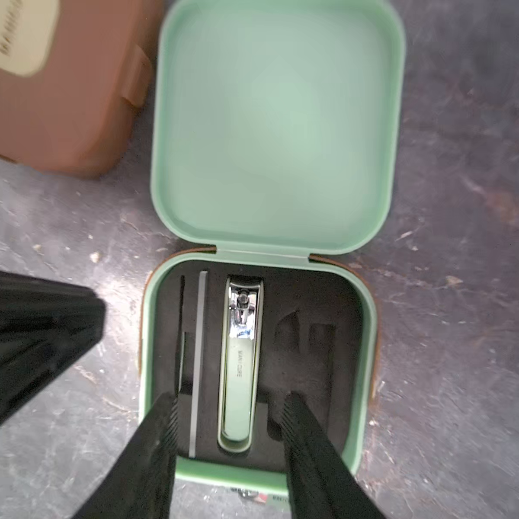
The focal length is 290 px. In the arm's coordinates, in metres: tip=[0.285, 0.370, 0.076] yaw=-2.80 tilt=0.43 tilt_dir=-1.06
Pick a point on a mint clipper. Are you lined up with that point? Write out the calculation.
Mint clipper: at (240, 359)
Going straight down, the gripper lands at: (240, 354)
Error right in the image ≈ -0.001 m
Error up in the image ≈ -0.003 m
Image right, in the arm's axes = (cos(yaw), sin(yaw)) = (cos(-2.80), sin(-2.80)) = (-0.942, -0.335)
Image up, in the arm's axes = (-sin(yaw), cos(yaw)) = (0.335, -0.942)
Move = error right × image right + error up × image up = -0.001 × (-0.942, -0.335) + (-0.003) × (0.335, -0.942) = (0.000, 0.003) m
Goal = tip + move = (0.285, 0.370) + (0.000, 0.003) = (0.285, 0.373) m
Length of the move = √(0.000² + 0.003²) = 0.003 m
Lined up (within 0.02 m)? 0.003 < 0.02, so yes
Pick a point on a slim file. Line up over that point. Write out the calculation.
Slim file: at (199, 359)
Going straight down, the gripper lands at: (240, 354)
Error right in the image ≈ -0.021 m
Error up in the image ≈ -0.003 m
Image right, in the arm's axes = (cos(yaw), sin(yaw)) = (cos(-2.80), sin(-2.80)) = (-0.942, -0.335)
Image up, in the arm's axes = (-sin(yaw), cos(yaw)) = (0.335, -0.942)
Move = error right × image right + error up × image up = -0.021 × (-0.942, -0.335) + (-0.003) × (0.335, -0.942) = (0.019, 0.010) m
Goal = tip + move = (0.285, 0.370) + (0.019, 0.010) = (0.304, 0.380) m
Length of the move = √(0.019² + 0.010²) = 0.021 m
Already lined up (within 0.02 m)? 0.021 ≥ 0.02, so no
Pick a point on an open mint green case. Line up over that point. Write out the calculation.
Open mint green case: at (364, 359)
Going straight down, the gripper lands at: (240, 354)
Error right in the image ≈ 0.059 m
Error up in the image ≈ 0.000 m
Image right, in the arm's axes = (cos(yaw), sin(yaw)) = (cos(-2.80), sin(-2.80)) = (-0.942, -0.335)
Image up, in the arm's axes = (-sin(yaw), cos(yaw)) = (0.335, -0.942)
Move = error right × image right + error up × image up = 0.059 × (-0.942, -0.335) + 0.000 × (0.335, -0.942) = (-0.056, -0.020) m
Goal = tip + move = (0.285, 0.370) + (-0.056, -0.020) = (0.229, 0.350) m
Length of the move = √((-0.056)² + (-0.020)²) = 0.059 m
Already lined up (within 0.02 m)? 0.059 ≥ 0.02, so no
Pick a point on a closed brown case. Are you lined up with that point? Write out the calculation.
Closed brown case: at (25, 81)
Going straight down, the gripper lands at: (240, 354)
Error right in the image ≈ -0.093 m
Error up in the image ≈ 0.117 m
Image right, in the arm's axes = (cos(yaw), sin(yaw)) = (cos(-2.80), sin(-2.80)) = (-0.942, -0.335)
Image up, in the arm's axes = (-sin(yaw), cos(yaw)) = (0.335, -0.942)
Move = error right × image right + error up × image up = -0.093 × (-0.942, -0.335) + 0.117 × (0.335, -0.942) = (0.127, -0.079) m
Goal = tip + move = (0.285, 0.370) + (0.127, -0.079) = (0.412, 0.291) m
Length of the move = √(0.127² + (-0.079)²) = 0.150 m
Lined up (within 0.02 m)? 0.150 ≥ 0.02, so no
